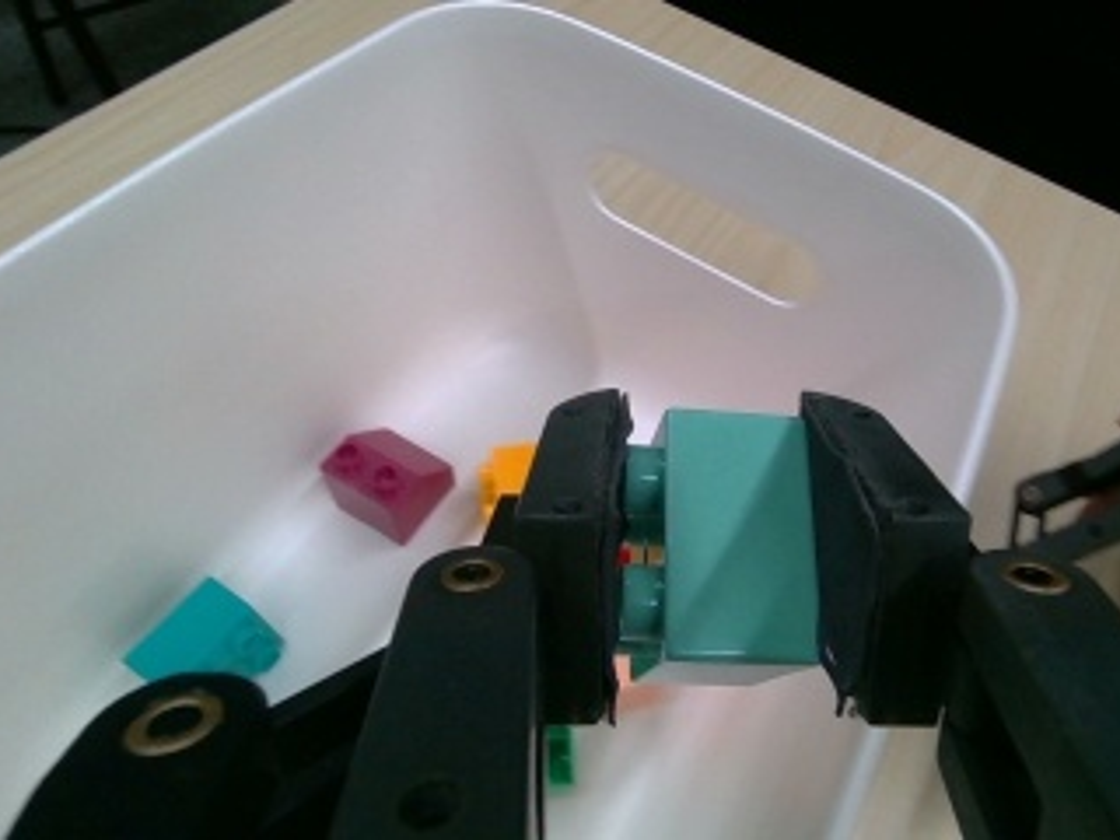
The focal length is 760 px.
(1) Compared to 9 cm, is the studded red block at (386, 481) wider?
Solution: nope
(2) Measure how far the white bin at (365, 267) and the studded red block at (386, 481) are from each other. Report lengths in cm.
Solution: 7.1 cm
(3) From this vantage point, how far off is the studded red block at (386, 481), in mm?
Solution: 258 mm
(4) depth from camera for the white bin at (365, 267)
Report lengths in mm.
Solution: 245 mm
